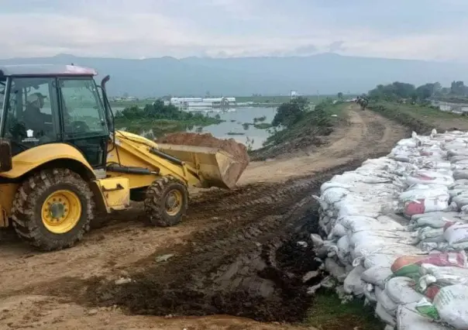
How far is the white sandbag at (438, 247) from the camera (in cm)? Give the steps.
Edges: (417, 246), (453, 247)
Physical size ≈ 32.4 cm
Size in pixels = √((453 − 417)² + (247 − 246)²) = 36 px
Focal length ≈ 540 px
Depth = focal length × physical size ÷ size in pixels = 540 × 32.4 ÷ 36 = 486.0 cm
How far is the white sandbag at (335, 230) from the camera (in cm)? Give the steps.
Edges: (329, 233), (346, 233)
Physical size ≈ 18.5 cm
Size in pixels = 346 − 329 = 17 px
Depth = focal length × physical size ÷ size in pixels = 540 × 18.5 ÷ 17 = 587.6 cm
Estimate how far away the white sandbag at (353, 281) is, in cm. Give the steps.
Edges: (358, 265), (358, 295)
Physical size ≈ 27.2 cm
Size in pixels = 295 − 265 = 30 px
Depth = focal length × physical size ÷ size in pixels = 540 × 27.2 ÷ 30 = 489.6 cm
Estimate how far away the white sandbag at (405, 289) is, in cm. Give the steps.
Edges: (387, 295), (423, 295)
Physical size ≈ 26.5 cm
Size in pixels = 423 − 387 = 36 px
Depth = focal length × physical size ÷ size in pixels = 540 × 26.5 ÷ 36 = 397.5 cm
